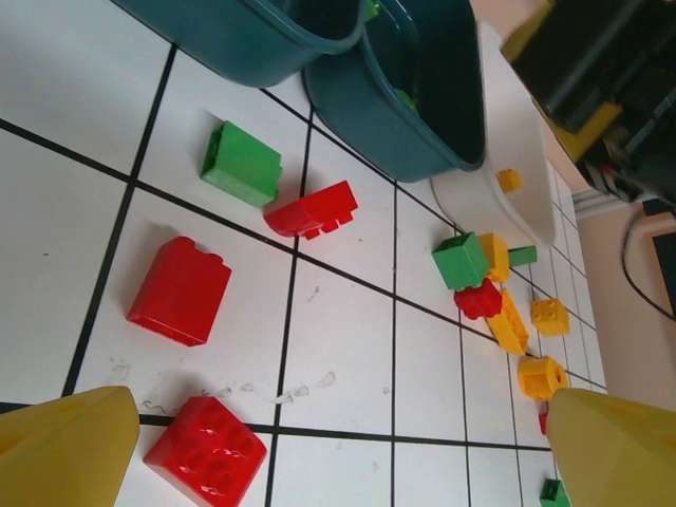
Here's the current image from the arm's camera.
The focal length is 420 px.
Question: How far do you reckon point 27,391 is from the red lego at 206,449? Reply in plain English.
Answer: In the real scene, point 27,391 and the red lego at 206,449 are separated by 0.068 meters, point to point.

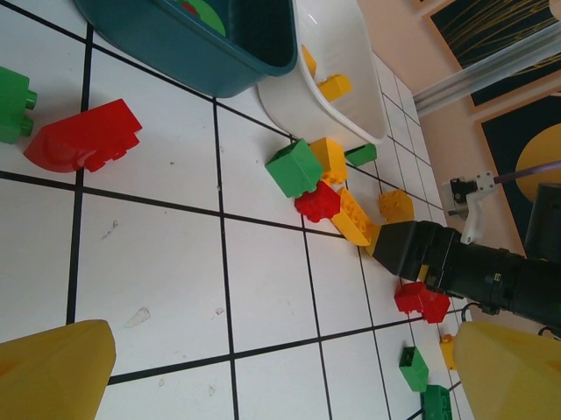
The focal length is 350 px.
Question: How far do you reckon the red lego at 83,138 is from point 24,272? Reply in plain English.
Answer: In the real scene, the red lego at 83,138 and point 24,272 are separated by 0.068 meters, point to point.

